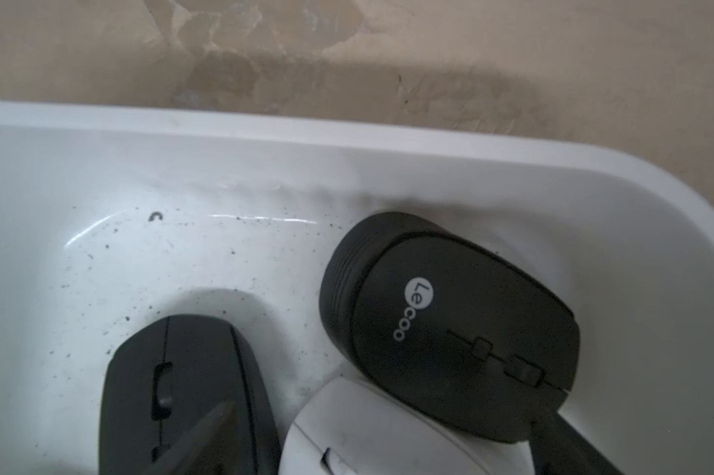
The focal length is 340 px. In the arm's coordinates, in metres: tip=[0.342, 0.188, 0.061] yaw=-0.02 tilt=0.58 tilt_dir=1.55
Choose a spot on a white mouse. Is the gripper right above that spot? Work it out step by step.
White mouse: pixel (376, 471)
Going straight down, the gripper lands at: (384, 398)
Gap right in the image ≈ -0.003 m
Gap up in the image ≈ -0.022 m
Image right, in the arm's axes = (cos(yaw), sin(yaw)) = (cos(-0.02), sin(-0.02)) = (1.000, -0.020)
Image up, in the arm's axes = (-sin(yaw), cos(yaw)) = (0.020, 1.000)
Move = gap right × image right + gap up × image up = -0.003 × (1.000, -0.020) + (-0.022) × (0.020, 1.000) = (-0.003, -0.022) m
Target = tip + move = (0.342, 0.188) + (-0.003, -0.022) = (0.339, 0.166) m
Length of the move = √((-0.003)² + (-0.022)²) = 0.022 m
Lined up (within 0.02 m)? 0.022 ≥ 0.02, so no
